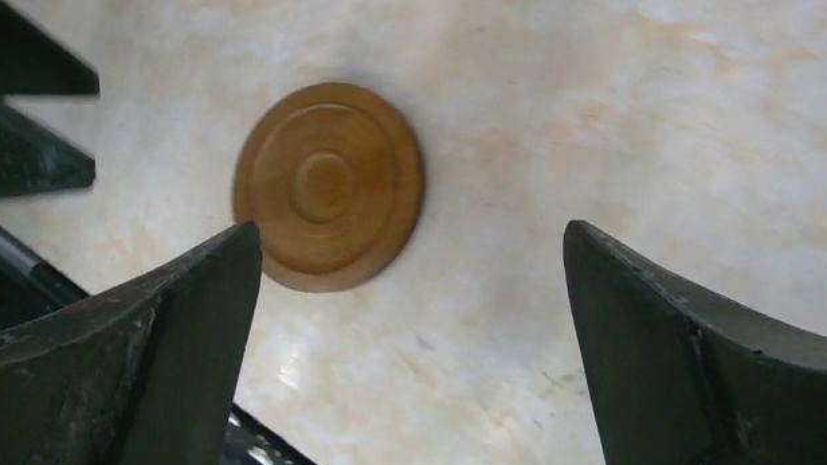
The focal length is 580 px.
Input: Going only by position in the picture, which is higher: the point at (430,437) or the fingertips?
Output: The fingertips
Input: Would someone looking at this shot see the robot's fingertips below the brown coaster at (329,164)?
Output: Yes
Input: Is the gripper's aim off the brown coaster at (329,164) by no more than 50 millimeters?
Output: No
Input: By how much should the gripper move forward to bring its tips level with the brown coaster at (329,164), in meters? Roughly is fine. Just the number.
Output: 0.11
